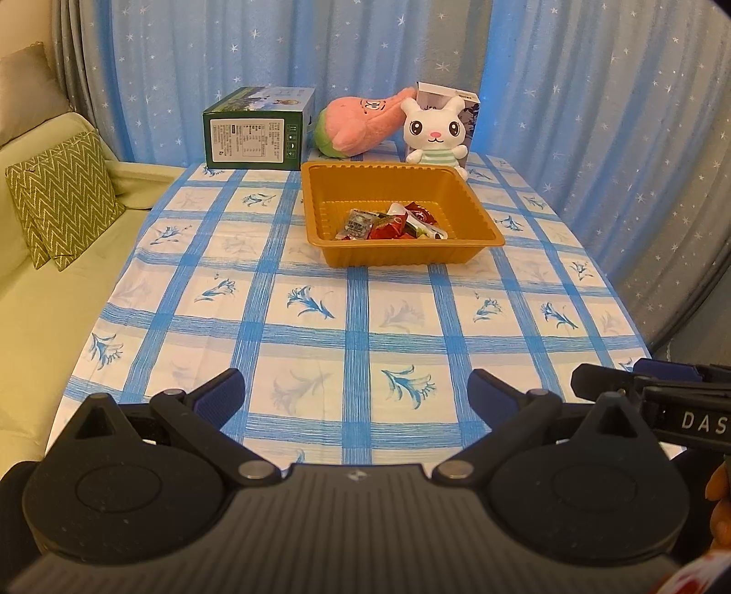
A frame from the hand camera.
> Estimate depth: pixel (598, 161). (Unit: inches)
28.9 inches
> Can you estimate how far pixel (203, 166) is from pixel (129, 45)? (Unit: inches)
32.0 inches
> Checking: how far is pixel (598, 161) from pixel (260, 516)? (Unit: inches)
41.8 inches
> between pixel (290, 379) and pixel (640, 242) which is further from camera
Pixel (640, 242)
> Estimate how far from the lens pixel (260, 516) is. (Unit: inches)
1.8 inches
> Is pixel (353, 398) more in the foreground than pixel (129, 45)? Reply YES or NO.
YES
